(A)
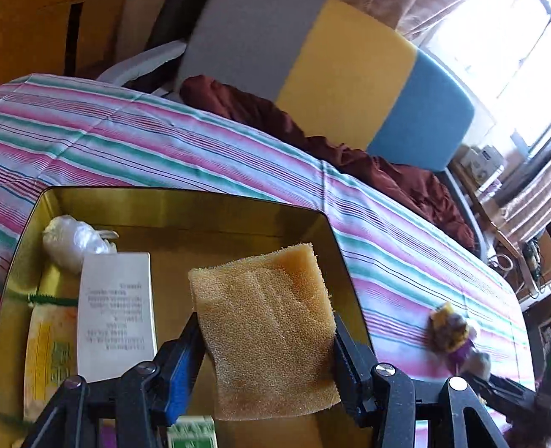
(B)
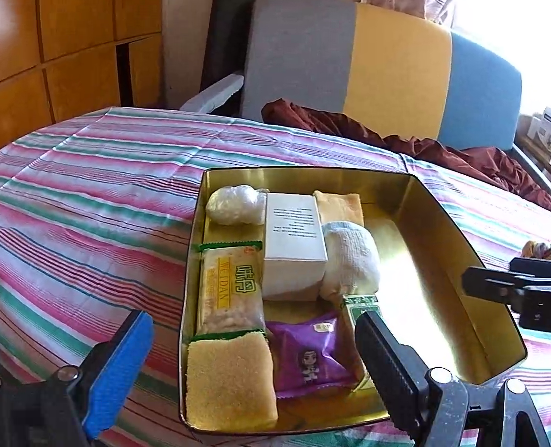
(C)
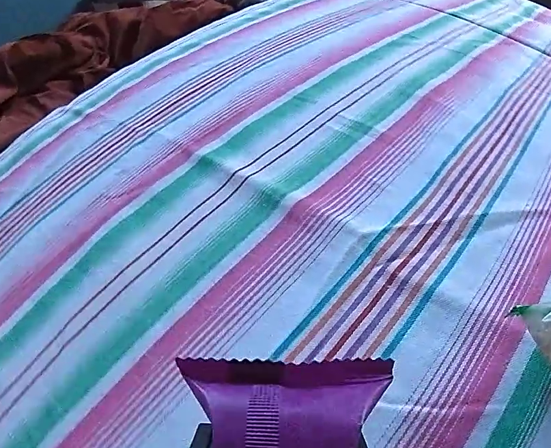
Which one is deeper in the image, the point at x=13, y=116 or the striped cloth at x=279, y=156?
The point at x=13, y=116.
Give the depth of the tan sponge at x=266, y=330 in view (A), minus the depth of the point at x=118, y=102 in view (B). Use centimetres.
-91.5 centimeters.
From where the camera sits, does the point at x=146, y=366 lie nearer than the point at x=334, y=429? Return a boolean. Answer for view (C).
False
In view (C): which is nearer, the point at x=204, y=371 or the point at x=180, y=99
The point at x=204, y=371.
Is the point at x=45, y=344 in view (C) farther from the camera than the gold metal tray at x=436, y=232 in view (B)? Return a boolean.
False
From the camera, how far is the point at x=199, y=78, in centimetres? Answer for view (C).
Around 28.8 centimeters.
